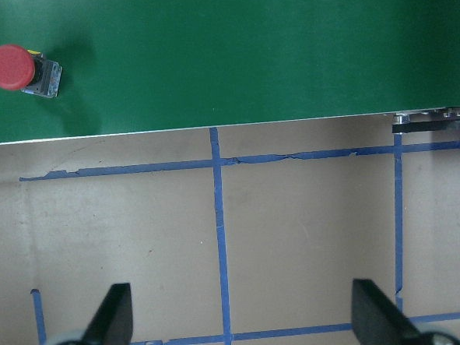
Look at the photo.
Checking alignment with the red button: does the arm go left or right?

left

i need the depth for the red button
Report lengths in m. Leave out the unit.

0.321

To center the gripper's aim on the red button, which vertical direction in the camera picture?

up

